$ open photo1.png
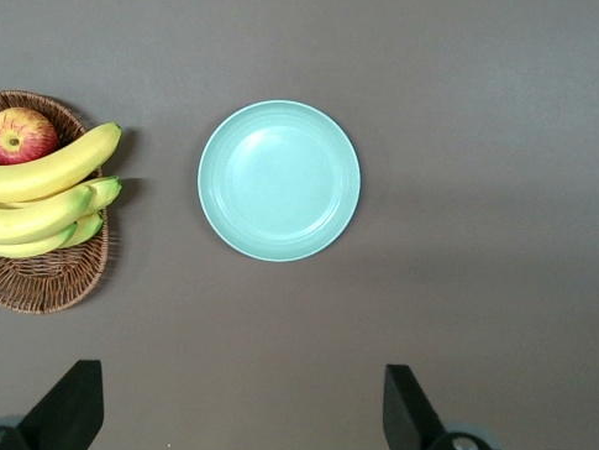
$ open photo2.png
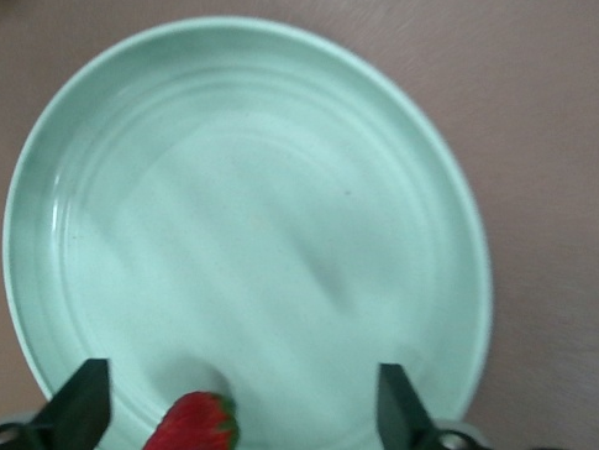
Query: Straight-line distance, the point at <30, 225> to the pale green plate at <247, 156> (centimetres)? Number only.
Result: 10
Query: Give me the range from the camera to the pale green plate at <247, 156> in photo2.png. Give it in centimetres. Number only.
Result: 19
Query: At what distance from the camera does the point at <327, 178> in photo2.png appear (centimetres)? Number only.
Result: 19
